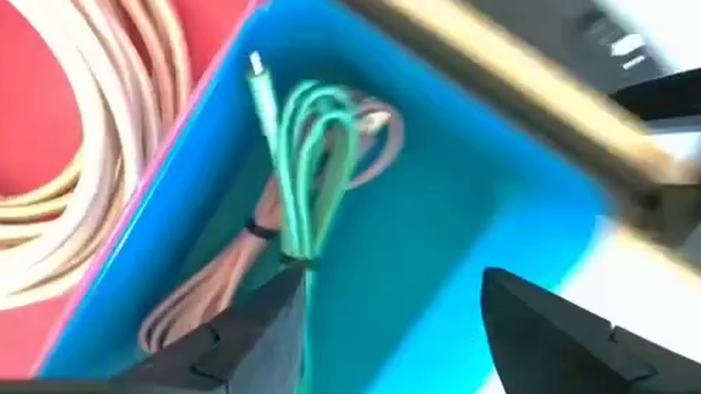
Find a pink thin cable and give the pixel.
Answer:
(210, 295)

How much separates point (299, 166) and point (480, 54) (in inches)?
3.48

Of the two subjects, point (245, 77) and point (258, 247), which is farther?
point (258, 247)

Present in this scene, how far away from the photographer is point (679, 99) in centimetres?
20.1

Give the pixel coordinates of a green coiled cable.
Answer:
(310,153)

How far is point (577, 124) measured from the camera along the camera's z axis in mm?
187

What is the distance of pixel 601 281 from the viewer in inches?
8.15

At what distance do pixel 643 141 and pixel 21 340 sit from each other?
0.303m

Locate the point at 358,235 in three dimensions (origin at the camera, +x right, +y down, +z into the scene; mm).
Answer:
(4, 18, 209)

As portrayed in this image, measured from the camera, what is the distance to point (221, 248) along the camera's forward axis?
20.7 centimetres

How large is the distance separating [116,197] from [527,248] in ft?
0.506

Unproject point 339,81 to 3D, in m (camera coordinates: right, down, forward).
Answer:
(-0.004, -0.045, 0.180)

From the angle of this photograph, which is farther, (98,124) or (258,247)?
(258,247)

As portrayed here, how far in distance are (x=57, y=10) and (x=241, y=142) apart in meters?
0.072

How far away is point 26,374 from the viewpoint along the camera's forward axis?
0.226 meters

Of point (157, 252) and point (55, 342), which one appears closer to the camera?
point (55, 342)

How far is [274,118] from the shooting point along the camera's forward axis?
158 mm

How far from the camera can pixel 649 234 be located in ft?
0.619

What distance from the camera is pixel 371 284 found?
0.212m
